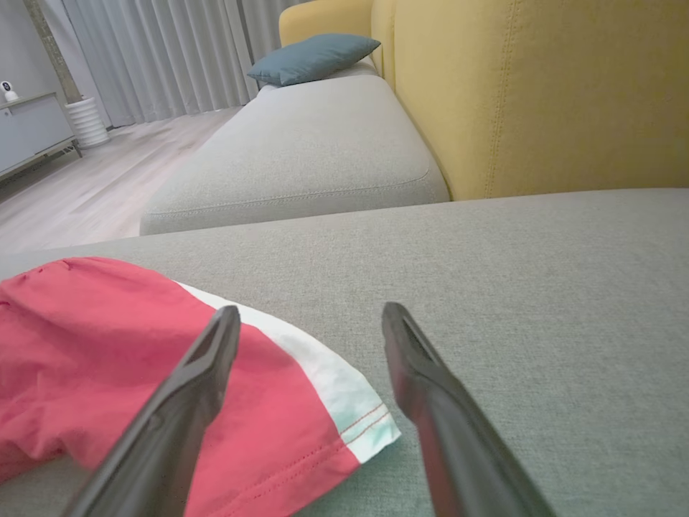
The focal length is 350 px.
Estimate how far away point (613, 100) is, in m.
0.393
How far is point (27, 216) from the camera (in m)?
1.833
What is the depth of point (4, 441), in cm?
17.9
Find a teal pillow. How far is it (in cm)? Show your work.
Location: (319, 56)
Opposite edges: (257, 79), (369, 38)
Apparent size = sqrt((369 - 257)**2 + (79 - 38)**2) = 119 px
True size ~ 51.7 cm
Depth = focal length * true size / apparent size = 350 * 51.7 / 119 = 152.1 cm
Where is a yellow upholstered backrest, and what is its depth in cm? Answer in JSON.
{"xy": [568, 94], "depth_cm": 39.8}
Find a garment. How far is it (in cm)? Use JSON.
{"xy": [22, 370], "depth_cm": 23.5}
